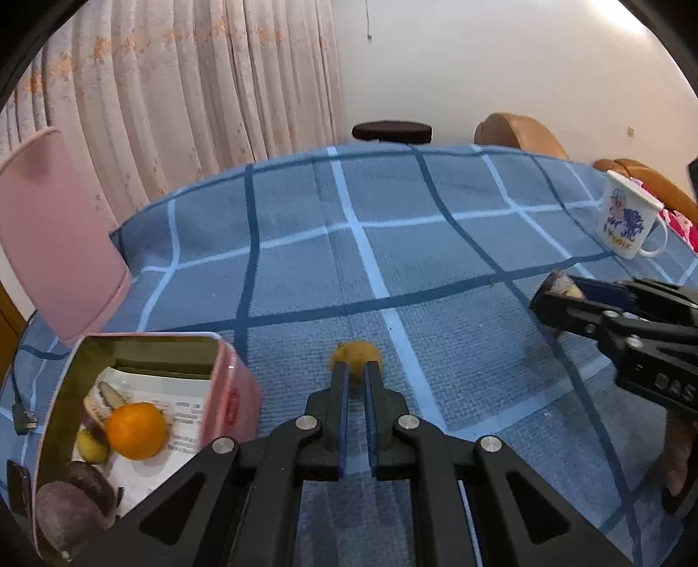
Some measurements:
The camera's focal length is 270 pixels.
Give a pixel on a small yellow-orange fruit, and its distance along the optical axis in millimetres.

<357, 354>, 138 millimetres

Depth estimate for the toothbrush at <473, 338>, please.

I can't answer that: there isn't a toothbrush in the photo.

